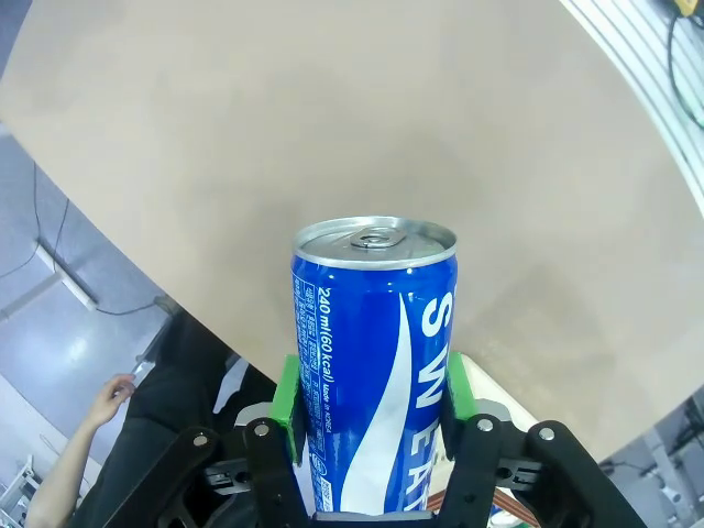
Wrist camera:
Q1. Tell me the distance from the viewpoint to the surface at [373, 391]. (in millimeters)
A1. 111 mm

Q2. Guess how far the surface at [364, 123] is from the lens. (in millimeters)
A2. 391 mm

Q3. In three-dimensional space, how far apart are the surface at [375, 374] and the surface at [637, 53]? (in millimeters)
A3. 454 mm

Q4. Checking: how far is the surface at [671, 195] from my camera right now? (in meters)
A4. 0.362 m

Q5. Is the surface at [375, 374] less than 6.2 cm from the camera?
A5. no

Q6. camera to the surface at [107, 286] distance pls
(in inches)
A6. 65.7 in

